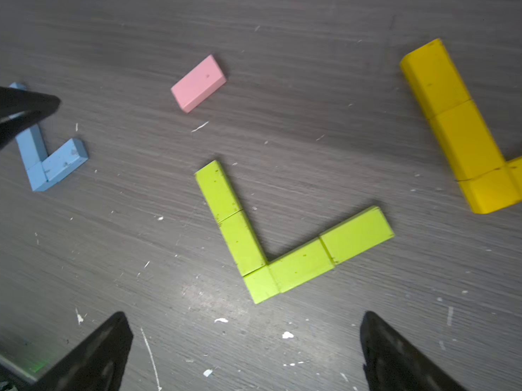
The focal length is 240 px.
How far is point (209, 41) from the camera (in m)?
0.289
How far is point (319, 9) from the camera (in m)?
0.257
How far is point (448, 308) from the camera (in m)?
0.220
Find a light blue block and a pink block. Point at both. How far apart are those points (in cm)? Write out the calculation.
Light blue block: pixel (68, 157), depth ~ 32.0 cm
Pink block: pixel (205, 79), depth ~ 27.0 cm
Offset in the image plane ~ 20.8 cm
Depth offset = 32.0 - 27.0 = 5.0 cm
Straight-line distance = sqrt(offset in the image plane**2 + depth offset**2) = sqrt(20.8**2 + 5.0**2) = 21.4 cm
